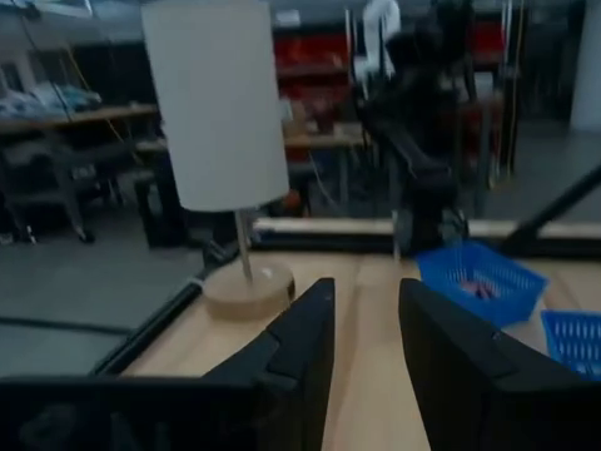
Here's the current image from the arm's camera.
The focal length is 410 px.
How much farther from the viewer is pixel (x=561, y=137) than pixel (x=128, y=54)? Around 2.9 feet, I think.
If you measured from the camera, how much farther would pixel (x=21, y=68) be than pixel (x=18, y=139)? Estimated 3.2 feet.
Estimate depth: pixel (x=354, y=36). Approximately 12.4 feet.
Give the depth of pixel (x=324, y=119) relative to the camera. Roughly 9.7 feet from the viewpoint.
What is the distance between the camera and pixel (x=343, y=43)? Roughly 12.5 feet from the viewpoint.
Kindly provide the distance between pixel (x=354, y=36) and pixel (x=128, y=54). roughly 7.4 feet
